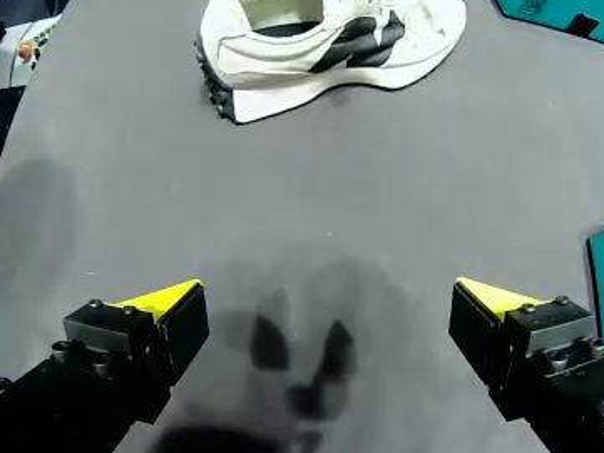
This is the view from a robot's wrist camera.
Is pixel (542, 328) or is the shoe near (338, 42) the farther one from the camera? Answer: the shoe near (338, 42)
